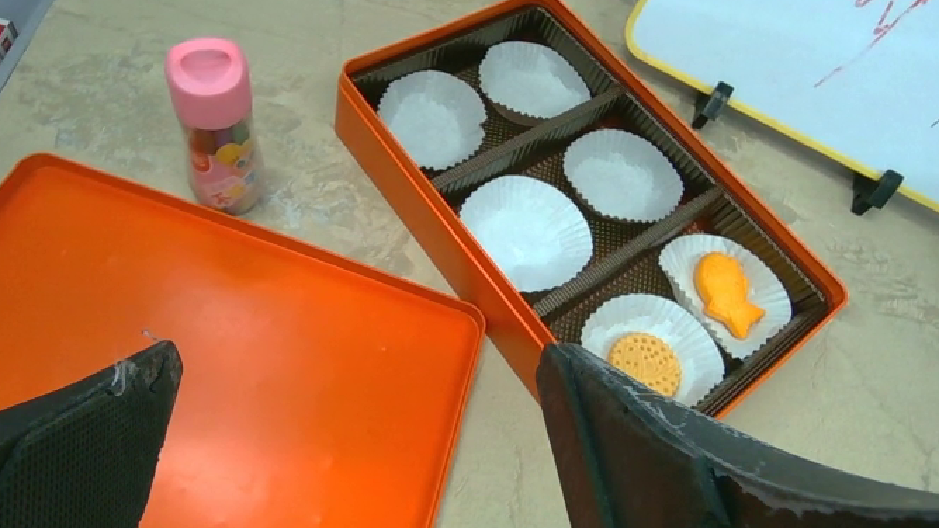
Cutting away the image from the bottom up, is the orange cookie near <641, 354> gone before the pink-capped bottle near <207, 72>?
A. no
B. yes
B.
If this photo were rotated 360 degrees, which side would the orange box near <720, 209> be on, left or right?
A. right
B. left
A.
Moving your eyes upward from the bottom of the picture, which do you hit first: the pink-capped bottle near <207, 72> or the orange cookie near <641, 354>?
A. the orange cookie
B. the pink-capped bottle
A.
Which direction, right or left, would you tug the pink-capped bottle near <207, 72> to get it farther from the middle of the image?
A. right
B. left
B.
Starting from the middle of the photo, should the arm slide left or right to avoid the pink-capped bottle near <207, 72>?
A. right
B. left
A.
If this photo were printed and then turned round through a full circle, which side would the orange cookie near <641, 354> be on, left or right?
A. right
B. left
A.
